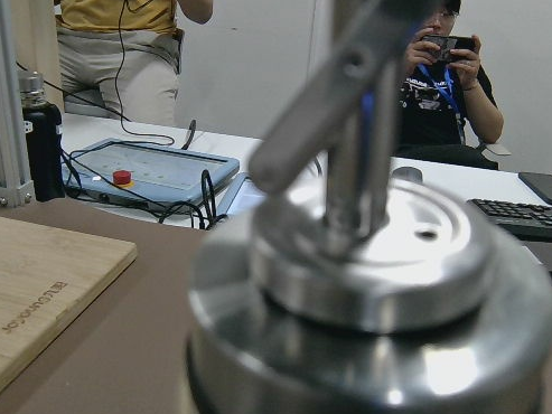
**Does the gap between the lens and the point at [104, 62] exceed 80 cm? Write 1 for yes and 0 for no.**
1

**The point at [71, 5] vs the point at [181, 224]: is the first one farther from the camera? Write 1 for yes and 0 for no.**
1

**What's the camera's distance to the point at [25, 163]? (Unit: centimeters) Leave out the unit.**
56.9

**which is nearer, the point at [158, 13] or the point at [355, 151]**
point at [355, 151]

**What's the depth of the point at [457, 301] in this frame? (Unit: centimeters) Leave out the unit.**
12.8

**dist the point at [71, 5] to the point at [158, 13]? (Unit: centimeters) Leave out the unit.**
25.2

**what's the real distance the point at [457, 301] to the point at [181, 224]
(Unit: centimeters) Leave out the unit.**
67.5

